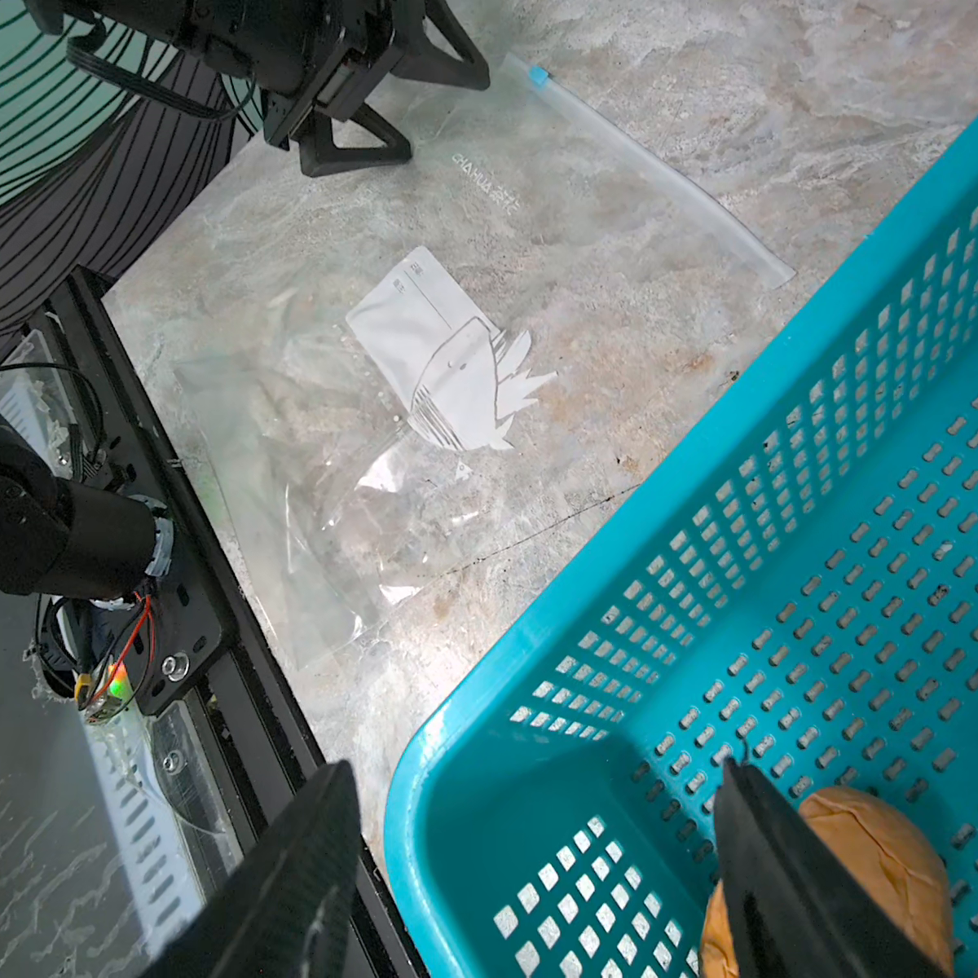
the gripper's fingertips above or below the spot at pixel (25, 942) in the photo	Above.
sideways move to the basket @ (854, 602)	Right by 0.133 m.
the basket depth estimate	0.236 m.
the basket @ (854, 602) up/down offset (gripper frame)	Down by 0.060 m.
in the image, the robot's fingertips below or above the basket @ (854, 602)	Below.
